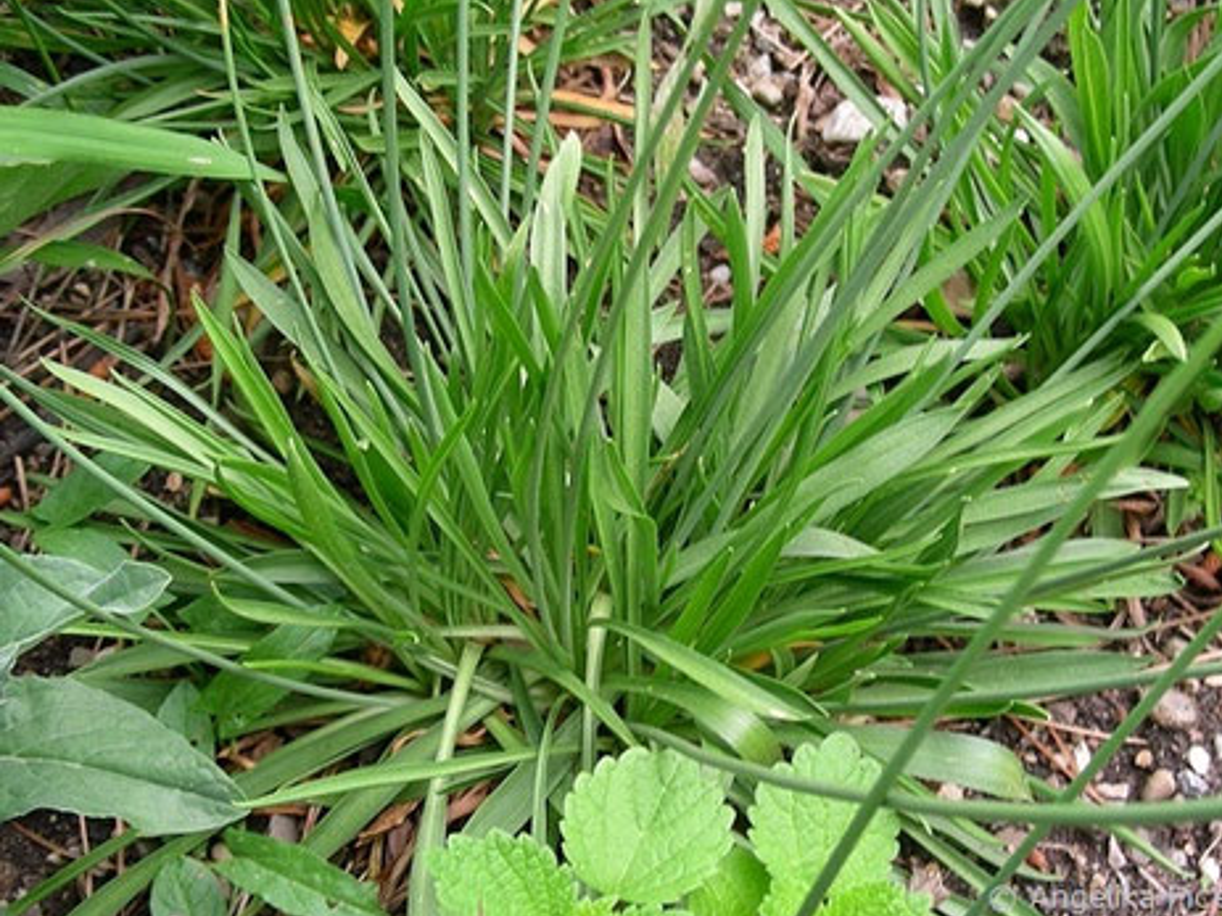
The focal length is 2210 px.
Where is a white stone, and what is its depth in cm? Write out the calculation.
Location: (859, 122)
Edge pixels: (822, 130), (906, 106)
Size in the image = √((906 − 822)² + (130 − 106)²) = 87 px
True size ≈ 2.9 cm
Depth = focal length × true size / size in the image = 2210 × 2.9 / 87 = 73.7 cm
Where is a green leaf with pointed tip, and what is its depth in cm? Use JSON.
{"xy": [816, 827], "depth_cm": 52.4}
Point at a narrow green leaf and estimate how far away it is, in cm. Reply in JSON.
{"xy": [299, 883], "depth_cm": 55.3}
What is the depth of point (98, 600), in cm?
49.8
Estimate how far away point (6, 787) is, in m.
0.506
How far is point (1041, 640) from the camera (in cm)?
60.9
